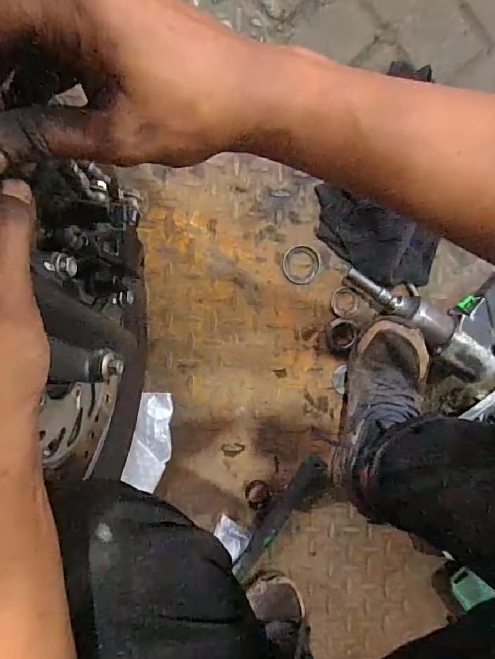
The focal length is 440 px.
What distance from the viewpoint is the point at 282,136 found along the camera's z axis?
0.660ft

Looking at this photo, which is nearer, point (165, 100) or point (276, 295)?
point (165, 100)

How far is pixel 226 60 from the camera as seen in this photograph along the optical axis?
183mm

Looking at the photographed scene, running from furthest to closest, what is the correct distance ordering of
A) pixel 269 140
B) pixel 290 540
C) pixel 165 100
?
pixel 290 540 → pixel 269 140 → pixel 165 100

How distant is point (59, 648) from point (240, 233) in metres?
0.490

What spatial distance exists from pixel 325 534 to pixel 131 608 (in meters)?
0.452

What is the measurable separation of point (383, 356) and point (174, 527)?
35.9 cm

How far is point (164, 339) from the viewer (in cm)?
60.9

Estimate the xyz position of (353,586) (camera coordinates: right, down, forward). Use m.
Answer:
(0.163, 0.396, 0.677)

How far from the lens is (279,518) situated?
644 millimetres

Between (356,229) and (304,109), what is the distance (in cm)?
41.7

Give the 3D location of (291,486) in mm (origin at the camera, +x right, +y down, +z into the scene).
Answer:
(64, 231, 649)

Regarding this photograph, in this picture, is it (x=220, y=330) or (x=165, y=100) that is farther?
(x=220, y=330)

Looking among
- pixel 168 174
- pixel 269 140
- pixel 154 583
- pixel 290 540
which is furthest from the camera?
pixel 290 540

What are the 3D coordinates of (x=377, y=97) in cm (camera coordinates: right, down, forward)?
(5.6, -10.0, 19.0)

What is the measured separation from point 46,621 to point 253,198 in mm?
511

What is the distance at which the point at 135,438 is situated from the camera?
0.554m

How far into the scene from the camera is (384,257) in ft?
1.917

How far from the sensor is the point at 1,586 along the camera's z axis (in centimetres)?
19.5

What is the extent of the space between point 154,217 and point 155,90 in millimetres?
418

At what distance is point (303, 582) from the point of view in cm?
66.5

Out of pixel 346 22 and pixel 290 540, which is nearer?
pixel 346 22

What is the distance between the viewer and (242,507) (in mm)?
637
